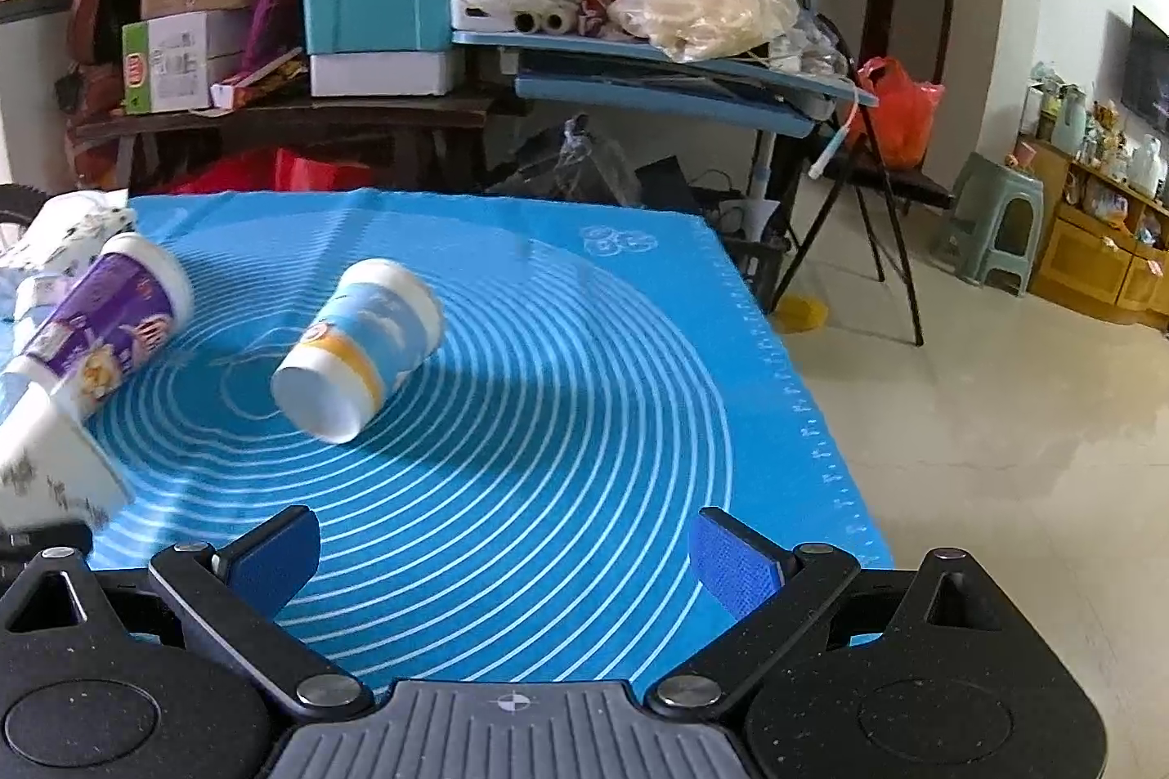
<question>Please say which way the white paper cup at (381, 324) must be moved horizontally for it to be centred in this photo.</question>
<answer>right</answer>
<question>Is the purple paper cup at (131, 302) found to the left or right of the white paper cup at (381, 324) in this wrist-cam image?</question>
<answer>left</answer>
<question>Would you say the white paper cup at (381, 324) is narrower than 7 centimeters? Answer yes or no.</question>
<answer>yes</answer>
